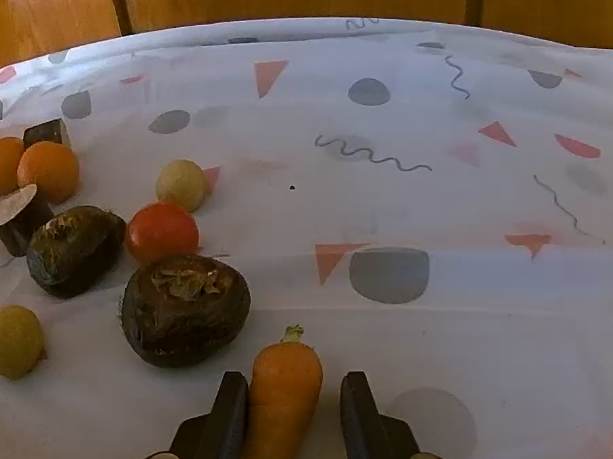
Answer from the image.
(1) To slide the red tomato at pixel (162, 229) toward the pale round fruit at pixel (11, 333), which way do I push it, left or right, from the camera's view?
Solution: Left
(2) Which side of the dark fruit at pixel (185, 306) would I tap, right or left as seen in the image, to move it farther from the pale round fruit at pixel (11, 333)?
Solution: Left
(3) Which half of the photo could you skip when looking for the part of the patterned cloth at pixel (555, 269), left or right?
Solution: Left
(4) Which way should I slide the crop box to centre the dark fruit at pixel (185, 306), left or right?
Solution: Left
